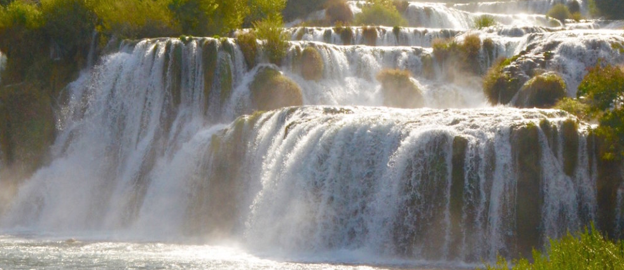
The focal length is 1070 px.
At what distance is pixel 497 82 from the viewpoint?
3330cm

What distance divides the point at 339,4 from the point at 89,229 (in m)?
25.3

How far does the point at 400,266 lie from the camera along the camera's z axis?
80.0 feet

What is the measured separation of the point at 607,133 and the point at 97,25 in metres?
20.7

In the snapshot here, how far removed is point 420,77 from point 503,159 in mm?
11757

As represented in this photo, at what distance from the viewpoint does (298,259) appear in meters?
25.7

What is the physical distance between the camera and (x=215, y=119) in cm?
3594

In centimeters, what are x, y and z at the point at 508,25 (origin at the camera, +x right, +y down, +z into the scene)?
(866, -482, 4809)

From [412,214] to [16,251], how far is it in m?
9.96

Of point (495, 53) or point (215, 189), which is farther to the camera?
point (495, 53)

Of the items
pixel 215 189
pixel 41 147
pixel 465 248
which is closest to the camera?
pixel 465 248

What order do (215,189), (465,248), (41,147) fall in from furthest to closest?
(41,147)
(215,189)
(465,248)

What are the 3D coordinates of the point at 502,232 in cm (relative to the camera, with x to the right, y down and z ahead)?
(454, 232, 2581)

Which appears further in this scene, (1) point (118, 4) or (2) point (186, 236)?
(1) point (118, 4)

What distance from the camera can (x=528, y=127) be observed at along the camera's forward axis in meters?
26.3

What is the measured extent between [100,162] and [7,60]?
7.20 metres

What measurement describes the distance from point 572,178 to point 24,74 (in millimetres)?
21724

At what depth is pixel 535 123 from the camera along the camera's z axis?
26377 millimetres

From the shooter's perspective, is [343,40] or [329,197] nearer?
[329,197]

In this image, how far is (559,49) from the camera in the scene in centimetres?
3399

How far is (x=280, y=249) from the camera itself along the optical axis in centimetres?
2775

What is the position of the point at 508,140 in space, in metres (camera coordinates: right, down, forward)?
(4.76, 0.14, 26.36)

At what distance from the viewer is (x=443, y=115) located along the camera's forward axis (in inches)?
1118
